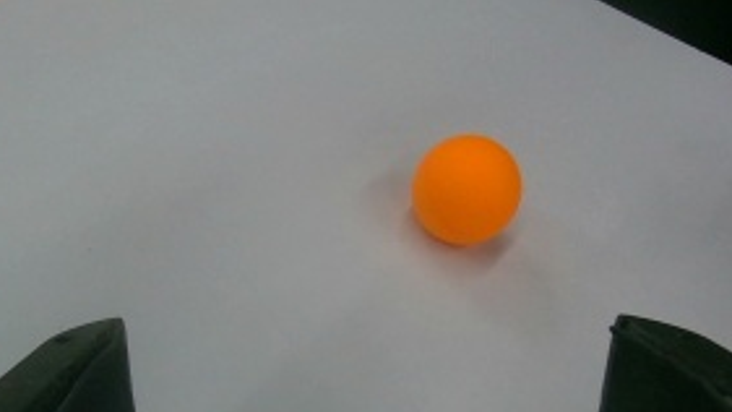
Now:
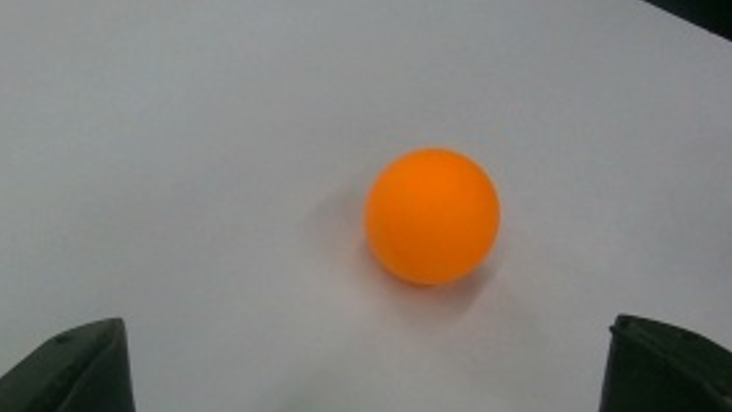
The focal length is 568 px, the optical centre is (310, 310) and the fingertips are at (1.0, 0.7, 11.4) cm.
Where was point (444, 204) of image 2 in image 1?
[479, 177]
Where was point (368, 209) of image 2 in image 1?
[416, 182]
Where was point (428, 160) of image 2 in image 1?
[466, 144]
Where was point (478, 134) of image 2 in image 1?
[501, 130]
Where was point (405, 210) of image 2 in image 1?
[447, 182]
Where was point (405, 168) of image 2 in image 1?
[447, 149]
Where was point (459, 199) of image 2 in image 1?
[492, 174]
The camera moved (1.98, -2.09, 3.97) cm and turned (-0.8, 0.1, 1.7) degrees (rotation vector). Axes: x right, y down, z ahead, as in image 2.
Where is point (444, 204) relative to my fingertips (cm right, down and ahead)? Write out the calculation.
Same point in image 1: (479, 177)
Lens distortion: small
Corrected for the turn = (479, 177) rotated by (0.8, -0.1, -1.7) degrees = (474, 164)
Disparity in y = 164 - 204 = -40 px
Pixels from centre = 164 - 310 = -146 px
Depth = (focal length * move down - pixels from centre * move ahead) / disparity = (568 * (-2.09) - (-146) * 3.97) / (-40) = (-1187.12 - (-579.62)) / (-40) = -607.5 / (-40) = 15.2 cm
Right of the camera = (x - centre x) * depth / focal length = (444 - 310) * 15.2 / 568 = 3.6 cm
Down from the camera = (y - centre y) * depth / focal length = (204 - 310) * 15.2 / 568 = -2.8 cm
Offset = (right, down, depth) - fingertips = (3.6, -2.8, 15.2) - (1.0, 0.7, 11.4) = (2.6, -3.5, 3.8) cm
Would the fingertips close on that exact spot? no
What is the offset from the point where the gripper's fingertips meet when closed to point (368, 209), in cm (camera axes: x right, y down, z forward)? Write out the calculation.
Same point in image 1: (416, 182)
Lens distortion: small
Corrected for the turn = (416, 182) rotated by (0.8, -0.1, -1.7) degrees = (411, 171)
Disparity in x = 411 - 368 = 43 px
Pixels from centre = 411 - 310 = 101 px
Depth = (focal length * move right - pixels from centre * move ahead) / disparity = (568 * 1.98 - 101 * 3.97) / 43 = (1124.64 - 400.97) / 43 = 723.67 / 43 = 16.8 cm
Right of the camera = (x - centre x) * depth / focal length = (368 - 310) * 16.8 / 568 = 1.7 cm
Down from the camera = (y - centre y) * depth / focal length = (209 - 310) * 16.8 / 568 = -3.0 cm
Offset = (right, down, depth) - fingertips = (1.7, -3.0, 16.8) - (1.0, 0.7, 11.4) = (0.7, -3.7, 5.4) cm
Would the fingertips close on that exact spot? no
